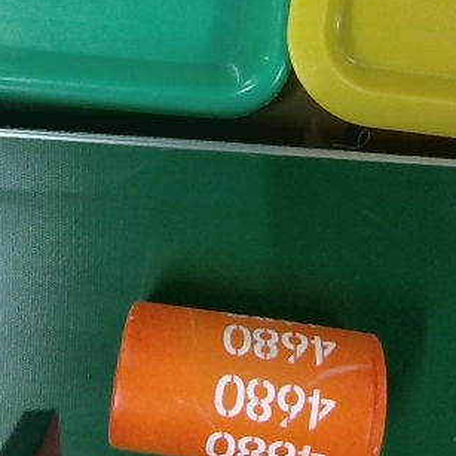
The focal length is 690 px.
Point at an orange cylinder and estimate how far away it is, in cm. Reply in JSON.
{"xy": [226, 388], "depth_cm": 20.3}
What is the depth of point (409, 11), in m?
0.290
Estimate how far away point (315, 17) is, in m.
0.264
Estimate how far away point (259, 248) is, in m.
0.234
